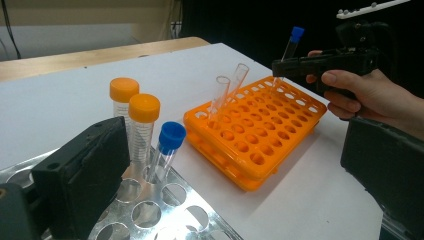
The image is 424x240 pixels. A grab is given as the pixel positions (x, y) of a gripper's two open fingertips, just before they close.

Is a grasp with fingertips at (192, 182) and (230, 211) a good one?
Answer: No

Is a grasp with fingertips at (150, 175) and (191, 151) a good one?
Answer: Yes

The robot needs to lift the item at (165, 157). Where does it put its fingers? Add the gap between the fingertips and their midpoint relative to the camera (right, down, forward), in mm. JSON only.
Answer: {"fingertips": [[138, 155], [195, 162]], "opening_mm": 41, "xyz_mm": [-32, 28, 157]}

